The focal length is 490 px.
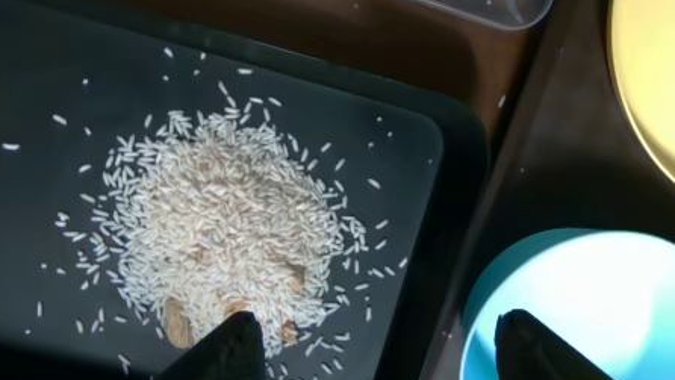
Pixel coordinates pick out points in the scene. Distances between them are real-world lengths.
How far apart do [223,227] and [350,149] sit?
67 millimetres

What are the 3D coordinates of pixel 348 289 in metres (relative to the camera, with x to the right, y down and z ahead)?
(0.006, 0.048, 0.240)

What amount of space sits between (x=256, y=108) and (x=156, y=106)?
0.044 m

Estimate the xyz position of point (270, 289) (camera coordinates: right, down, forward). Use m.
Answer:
(-0.031, 0.046, 0.235)

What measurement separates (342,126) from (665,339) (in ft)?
0.597

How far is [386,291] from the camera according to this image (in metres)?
0.240

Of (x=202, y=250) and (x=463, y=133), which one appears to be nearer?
(x=463, y=133)

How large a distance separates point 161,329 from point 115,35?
137 mm

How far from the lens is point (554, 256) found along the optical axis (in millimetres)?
225

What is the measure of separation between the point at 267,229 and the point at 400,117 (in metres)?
0.079

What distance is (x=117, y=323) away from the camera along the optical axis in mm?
244

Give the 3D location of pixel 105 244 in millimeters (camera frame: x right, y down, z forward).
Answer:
(-106, 25, 236)

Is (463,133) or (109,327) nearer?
(463,133)

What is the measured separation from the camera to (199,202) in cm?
22.6

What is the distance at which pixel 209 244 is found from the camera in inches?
9.03

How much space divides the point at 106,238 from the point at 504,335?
202 mm

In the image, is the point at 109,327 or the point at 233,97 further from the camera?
the point at 109,327

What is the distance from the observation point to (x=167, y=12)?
0.217 meters

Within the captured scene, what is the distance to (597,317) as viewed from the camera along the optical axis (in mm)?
233

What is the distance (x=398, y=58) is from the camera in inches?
8.72

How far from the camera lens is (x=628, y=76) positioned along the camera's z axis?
21.4cm
